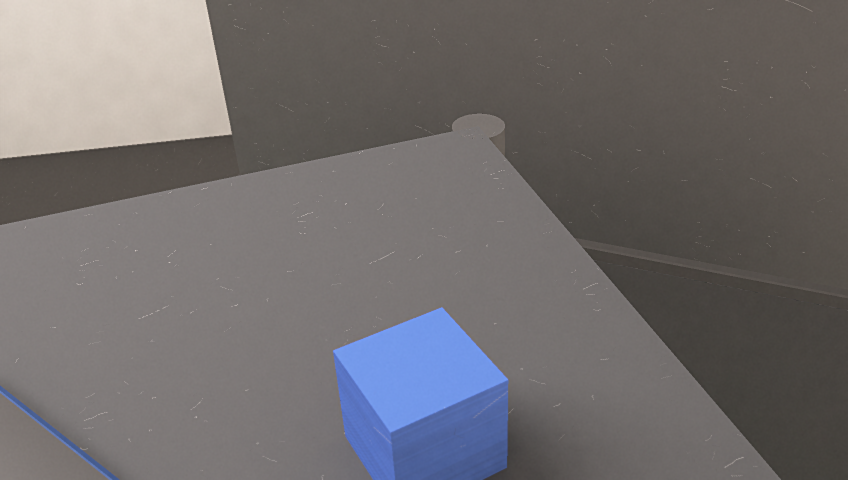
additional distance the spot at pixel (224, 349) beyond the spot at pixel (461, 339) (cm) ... 4.3
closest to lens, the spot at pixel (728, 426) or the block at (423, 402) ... block at (423, 402)
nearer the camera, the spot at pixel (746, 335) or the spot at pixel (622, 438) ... spot at pixel (622, 438)
